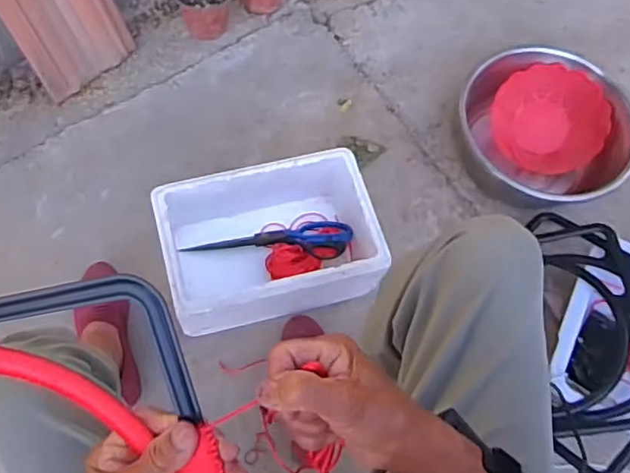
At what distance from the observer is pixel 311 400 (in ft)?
1.227

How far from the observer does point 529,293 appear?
588mm

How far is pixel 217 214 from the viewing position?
0.989 meters

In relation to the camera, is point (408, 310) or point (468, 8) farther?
point (468, 8)

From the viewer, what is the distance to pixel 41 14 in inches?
42.94

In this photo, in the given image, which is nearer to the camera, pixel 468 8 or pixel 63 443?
pixel 63 443

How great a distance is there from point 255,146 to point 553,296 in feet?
2.011

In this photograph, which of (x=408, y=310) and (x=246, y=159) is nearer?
(x=408, y=310)

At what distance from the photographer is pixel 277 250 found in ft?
3.319

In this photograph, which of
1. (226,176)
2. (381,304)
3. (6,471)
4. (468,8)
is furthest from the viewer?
(468,8)

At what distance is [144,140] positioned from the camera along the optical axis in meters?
1.127

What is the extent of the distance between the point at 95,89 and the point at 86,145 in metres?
0.143

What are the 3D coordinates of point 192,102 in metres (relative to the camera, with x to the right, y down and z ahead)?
(-0.242, -0.264, 1.158)

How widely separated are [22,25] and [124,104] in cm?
23.1

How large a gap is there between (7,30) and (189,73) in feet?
1.132

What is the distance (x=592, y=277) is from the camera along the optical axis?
1016 mm

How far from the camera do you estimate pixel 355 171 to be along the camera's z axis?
997 mm

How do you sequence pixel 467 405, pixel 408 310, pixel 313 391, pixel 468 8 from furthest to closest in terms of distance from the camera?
pixel 468 8, pixel 408 310, pixel 467 405, pixel 313 391

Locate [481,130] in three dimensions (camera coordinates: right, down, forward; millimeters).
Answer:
(323, -207, 1189)

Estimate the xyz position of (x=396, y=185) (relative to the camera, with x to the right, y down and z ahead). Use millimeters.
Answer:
(156, -98, 1167)

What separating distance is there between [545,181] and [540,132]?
0.098 meters

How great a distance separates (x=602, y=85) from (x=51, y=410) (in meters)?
1.086

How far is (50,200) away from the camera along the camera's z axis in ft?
3.568
